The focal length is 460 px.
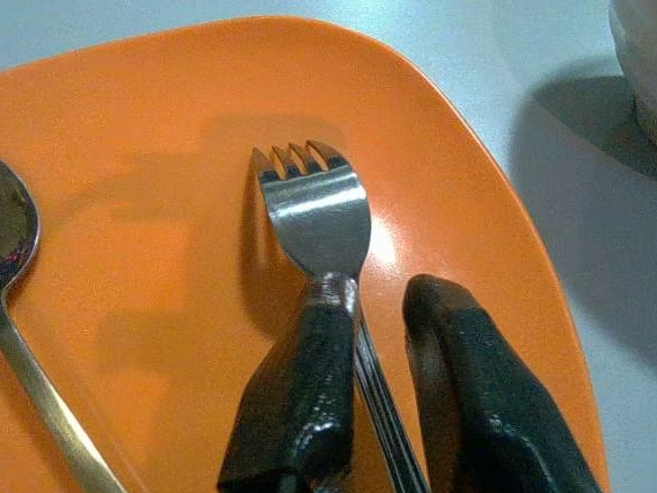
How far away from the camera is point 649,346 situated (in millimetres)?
122

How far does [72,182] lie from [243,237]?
0.053 m

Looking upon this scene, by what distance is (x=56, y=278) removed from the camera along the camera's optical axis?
122 millimetres

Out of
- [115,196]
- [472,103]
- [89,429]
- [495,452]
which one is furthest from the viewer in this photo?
[472,103]

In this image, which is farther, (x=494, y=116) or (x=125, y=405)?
(x=494, y=116)

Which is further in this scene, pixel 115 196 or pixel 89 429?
pixel 115 196

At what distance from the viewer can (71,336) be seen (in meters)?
0.115

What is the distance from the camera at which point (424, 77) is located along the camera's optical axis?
15.1 centimetres

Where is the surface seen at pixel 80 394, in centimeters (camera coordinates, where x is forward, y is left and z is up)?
(10.9, 5.9, -3.6)

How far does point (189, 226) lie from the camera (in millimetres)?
131

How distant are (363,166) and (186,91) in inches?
2.49

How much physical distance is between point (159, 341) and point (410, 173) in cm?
8.7

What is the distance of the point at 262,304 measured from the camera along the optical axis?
12.1 centimetres

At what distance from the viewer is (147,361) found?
0.372ft

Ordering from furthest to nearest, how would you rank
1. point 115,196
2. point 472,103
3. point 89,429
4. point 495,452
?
point 472,103 > point 115,196 > point 89,429 > point 495,452

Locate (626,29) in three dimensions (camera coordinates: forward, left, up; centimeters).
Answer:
(13.8, -9.4, 6.9)

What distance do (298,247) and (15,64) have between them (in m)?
0.129

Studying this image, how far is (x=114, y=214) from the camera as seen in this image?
130 millimetres

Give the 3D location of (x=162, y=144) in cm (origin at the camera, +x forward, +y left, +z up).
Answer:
(14.1, 5.1, 3.1)

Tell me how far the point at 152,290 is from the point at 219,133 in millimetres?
54

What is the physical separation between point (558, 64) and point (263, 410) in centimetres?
17.6

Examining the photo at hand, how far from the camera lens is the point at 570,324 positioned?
0.380 feet

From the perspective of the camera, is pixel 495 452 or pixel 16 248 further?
pixel 16 248
